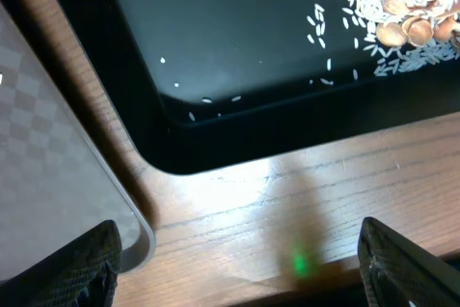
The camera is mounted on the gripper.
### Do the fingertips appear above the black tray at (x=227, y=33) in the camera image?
no

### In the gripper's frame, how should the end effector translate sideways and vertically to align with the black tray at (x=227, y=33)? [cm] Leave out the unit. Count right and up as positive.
(-0.4, 4.8)

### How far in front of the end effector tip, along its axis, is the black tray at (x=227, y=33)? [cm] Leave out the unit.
11.3

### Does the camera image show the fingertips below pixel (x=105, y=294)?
no

